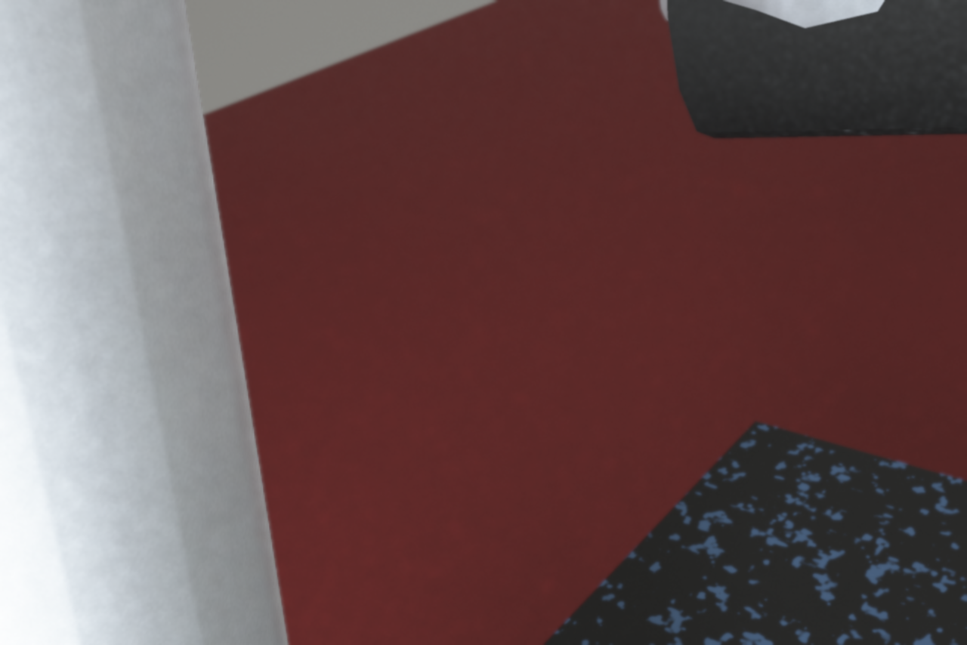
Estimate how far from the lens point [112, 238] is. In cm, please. 13.7 cm
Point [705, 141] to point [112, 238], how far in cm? 317.2 cm
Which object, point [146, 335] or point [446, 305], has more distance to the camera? point [446, 305]
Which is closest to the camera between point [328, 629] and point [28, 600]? point [28, 600]
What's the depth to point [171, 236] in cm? 14.8 cm
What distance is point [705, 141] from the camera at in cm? 316.4 cm
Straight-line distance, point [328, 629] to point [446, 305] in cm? 106.5 cm
